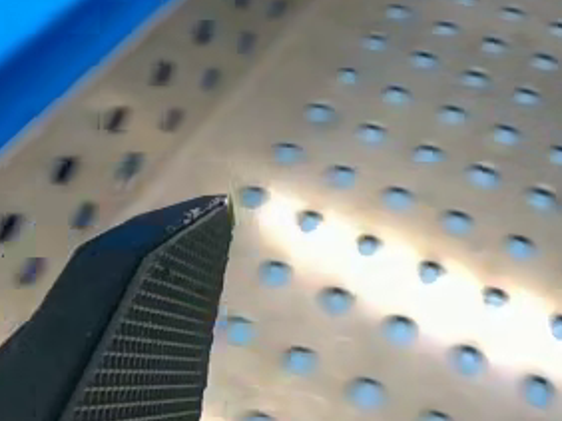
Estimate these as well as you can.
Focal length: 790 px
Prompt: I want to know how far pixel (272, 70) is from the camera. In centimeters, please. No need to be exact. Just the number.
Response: 23

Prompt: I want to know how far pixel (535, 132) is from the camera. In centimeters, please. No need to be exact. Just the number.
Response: 21

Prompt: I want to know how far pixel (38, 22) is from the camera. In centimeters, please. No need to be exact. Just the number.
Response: 16

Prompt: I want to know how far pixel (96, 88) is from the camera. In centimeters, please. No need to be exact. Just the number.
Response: 18

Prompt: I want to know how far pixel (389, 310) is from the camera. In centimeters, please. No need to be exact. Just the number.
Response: 18

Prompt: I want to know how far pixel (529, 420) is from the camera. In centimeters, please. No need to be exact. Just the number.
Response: 17

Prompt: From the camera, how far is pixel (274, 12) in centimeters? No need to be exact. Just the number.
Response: 23

